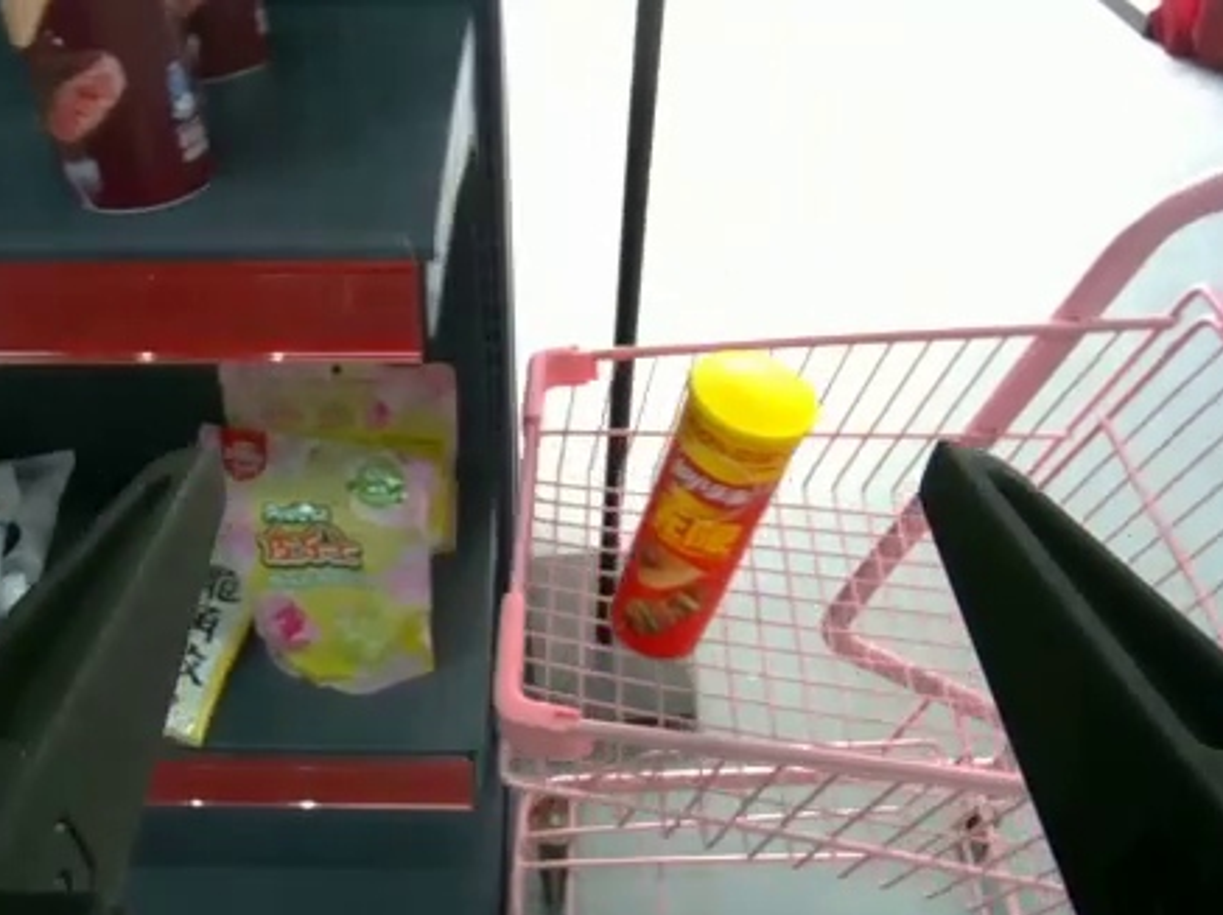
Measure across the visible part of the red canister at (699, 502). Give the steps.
Actual size ≈ 6.2 cm
Edge pixels: (653, 487), (759, 522)
Size in the image = √((759 − 653)² + (522 − 487)²) = 112 px
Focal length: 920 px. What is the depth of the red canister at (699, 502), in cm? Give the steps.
Depth = focal length × actual size ÷ size in the image = 920 × 6.2 ÷ 112 = 50.9 cm
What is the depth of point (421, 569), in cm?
62.6
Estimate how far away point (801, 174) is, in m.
2.295
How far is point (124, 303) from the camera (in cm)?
37.3
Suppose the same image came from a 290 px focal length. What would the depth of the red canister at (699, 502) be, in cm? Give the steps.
Depth = focal length × actual size ÷ size in the image = 290 × 6.2 ÷ 112 = 16.1 cm
